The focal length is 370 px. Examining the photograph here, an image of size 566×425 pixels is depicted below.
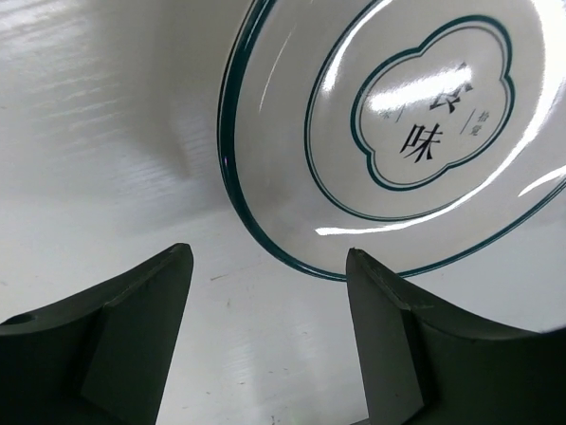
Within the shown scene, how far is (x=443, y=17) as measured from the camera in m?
0.133

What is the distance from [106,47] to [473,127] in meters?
0.154

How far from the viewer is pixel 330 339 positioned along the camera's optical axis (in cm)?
27.9

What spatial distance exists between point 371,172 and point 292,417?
0.292 m

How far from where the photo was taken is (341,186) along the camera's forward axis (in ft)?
0.569

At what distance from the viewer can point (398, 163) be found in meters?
0.173

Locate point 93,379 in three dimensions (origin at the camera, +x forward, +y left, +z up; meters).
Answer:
(0.075, 0.038, -0.034)

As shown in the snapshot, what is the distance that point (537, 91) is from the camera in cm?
16.3

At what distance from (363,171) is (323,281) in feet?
0.285

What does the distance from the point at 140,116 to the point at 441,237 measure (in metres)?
0.167

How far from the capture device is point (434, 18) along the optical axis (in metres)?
0.133

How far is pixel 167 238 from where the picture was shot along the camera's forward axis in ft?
0.596

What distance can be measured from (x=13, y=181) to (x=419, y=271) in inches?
8.27

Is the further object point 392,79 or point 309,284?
point 309,284

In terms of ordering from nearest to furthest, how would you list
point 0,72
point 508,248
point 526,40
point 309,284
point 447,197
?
point 0,72 < point 526,40 < point 447,197 < point 309,284 < point 508,248

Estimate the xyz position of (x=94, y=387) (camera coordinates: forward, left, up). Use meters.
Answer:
(0.075, 0.038, -0.036)

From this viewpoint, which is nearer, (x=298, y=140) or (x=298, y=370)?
(x=298, y=140)

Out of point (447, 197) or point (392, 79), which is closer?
point (392, 79)

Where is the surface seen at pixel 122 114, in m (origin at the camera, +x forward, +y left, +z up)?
(0.139, 0.060, 0.037)

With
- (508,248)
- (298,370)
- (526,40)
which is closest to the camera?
(526,40)

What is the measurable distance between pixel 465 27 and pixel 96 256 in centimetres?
18.7

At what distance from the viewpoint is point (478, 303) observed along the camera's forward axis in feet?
0.968

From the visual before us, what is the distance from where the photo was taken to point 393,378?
0.283 ft
